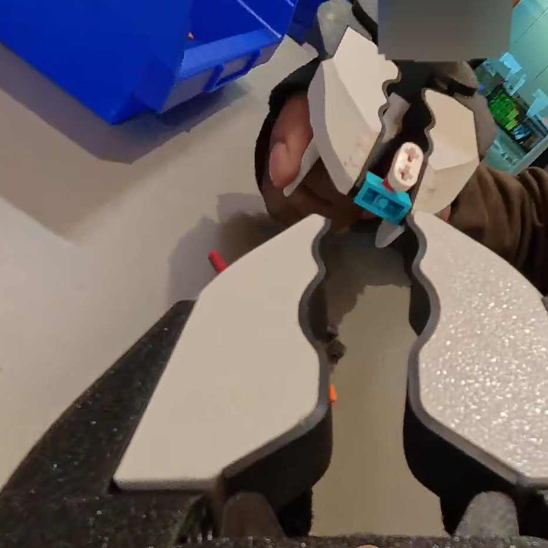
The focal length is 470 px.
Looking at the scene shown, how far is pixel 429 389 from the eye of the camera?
73mm

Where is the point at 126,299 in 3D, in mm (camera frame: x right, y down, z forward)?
(-56, 10, 213)

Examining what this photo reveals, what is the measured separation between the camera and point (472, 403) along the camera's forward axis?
6.9cm

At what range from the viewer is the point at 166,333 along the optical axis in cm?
9.3

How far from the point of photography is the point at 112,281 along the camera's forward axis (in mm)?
215

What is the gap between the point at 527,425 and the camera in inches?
2.53

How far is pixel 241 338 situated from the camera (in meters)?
0.089

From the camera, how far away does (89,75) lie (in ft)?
0.875

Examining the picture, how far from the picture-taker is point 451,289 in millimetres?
91

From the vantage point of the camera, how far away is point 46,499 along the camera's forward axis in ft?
0.228

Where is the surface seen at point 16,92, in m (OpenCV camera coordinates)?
(-0.118, -0.088, 0.258)
